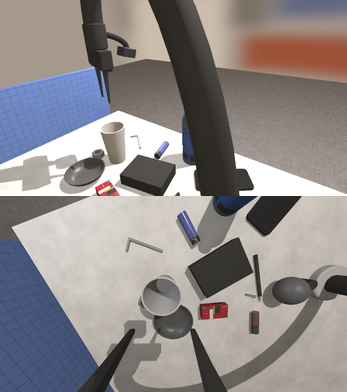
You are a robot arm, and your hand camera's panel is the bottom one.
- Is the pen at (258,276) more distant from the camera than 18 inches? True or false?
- False.
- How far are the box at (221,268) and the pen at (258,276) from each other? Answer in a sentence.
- From the box at (221,268) to the pen at (258,276) it is 4 inches.
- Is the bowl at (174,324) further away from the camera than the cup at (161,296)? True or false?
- True.
